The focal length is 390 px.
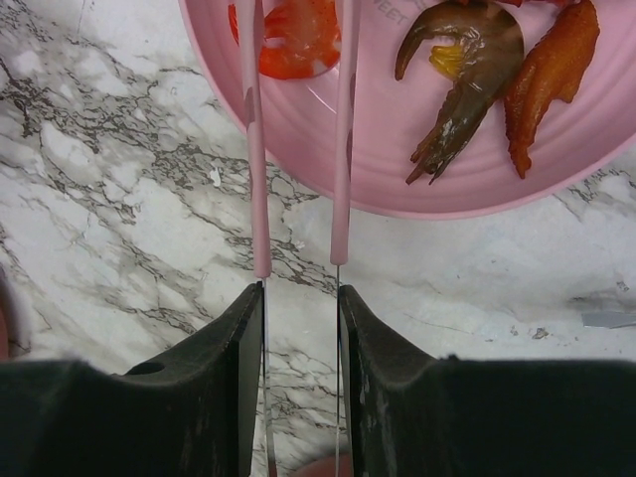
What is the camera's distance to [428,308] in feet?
0.67

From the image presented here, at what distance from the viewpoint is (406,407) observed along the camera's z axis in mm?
45

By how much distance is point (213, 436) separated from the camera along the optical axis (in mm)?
67

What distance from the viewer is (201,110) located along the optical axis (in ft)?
0.63

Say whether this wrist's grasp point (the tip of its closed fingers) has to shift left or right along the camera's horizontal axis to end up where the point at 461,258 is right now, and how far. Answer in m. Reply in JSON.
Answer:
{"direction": "right", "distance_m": 0.076}

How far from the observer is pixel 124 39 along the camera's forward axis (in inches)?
7.32

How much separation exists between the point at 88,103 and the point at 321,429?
0.747ft

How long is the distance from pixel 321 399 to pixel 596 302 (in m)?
0.16

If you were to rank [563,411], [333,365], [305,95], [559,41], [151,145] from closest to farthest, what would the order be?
[563,411] < [559,41] < [305,95] < [151,145] < [333,365]

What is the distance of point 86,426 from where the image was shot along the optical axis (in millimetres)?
37

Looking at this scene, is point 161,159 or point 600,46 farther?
point 161,159

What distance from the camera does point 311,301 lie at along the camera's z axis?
214mm

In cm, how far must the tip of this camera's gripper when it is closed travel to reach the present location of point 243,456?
6.7

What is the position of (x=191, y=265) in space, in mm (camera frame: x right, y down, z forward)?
(-73, 14, 219)

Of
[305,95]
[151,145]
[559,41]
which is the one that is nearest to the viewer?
[559,41]

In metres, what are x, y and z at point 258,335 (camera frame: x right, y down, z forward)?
(-0.018, 0.027, 0.113)

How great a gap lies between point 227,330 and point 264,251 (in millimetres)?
43

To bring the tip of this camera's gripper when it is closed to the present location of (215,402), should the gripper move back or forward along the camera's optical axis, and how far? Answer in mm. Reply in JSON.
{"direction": "back", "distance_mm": 81}

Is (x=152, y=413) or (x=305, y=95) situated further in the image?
(x=305, y=95)

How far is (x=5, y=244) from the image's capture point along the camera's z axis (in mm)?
236

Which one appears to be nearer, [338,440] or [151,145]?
[151,145]

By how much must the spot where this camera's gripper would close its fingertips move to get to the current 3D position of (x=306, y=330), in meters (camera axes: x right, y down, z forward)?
(-0.002, 0.031, 0.071)

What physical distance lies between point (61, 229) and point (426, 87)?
0.704ft

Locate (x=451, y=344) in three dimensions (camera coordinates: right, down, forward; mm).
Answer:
(70, 55, 209)

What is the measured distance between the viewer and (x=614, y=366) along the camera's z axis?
33mm

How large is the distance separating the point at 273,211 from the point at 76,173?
0.11 meters

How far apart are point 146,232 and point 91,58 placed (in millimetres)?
91
